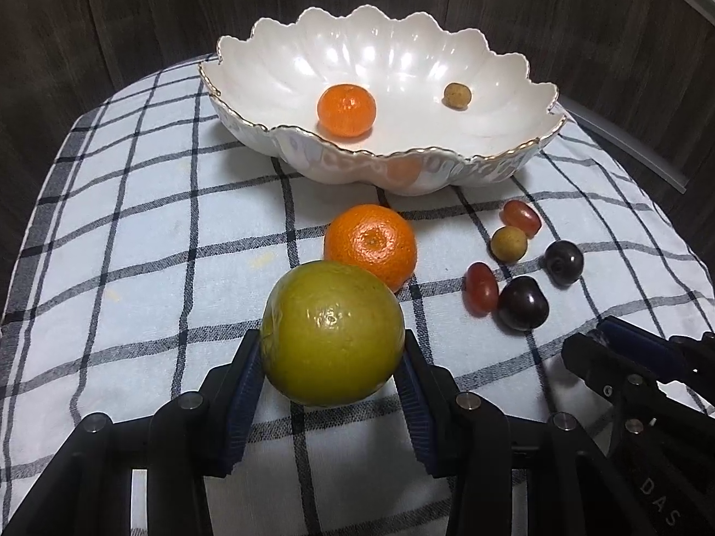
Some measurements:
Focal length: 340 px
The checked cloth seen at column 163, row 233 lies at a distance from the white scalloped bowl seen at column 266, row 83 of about 17.1 centimeters.
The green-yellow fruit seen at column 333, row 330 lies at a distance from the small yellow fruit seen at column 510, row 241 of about 14.2 centimeters.
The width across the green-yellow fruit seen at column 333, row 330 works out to 4.2 centimeters.
